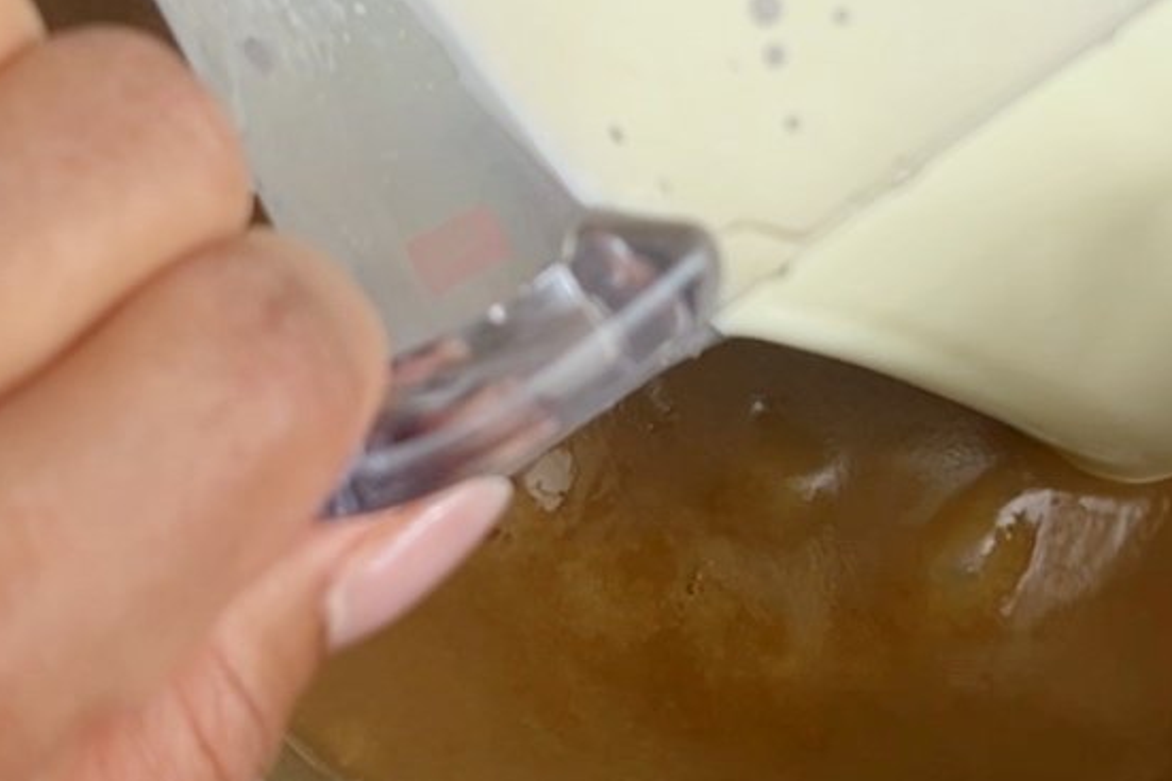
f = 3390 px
Q1. What's the camera-distance offset of pixel (809,396) beyond pixel (1100,122), in millimetres?
A1. The gap is 70 mm.

Q2. For this image, determine the depth of the measuring cup handle seen at (537,360). (Unit: millimetres)
A2. Somewhere near 292 mm.

Q3. What's the camera depth reading for pixel (607,333), in millimetres?
A3. It's about 294 mm away.

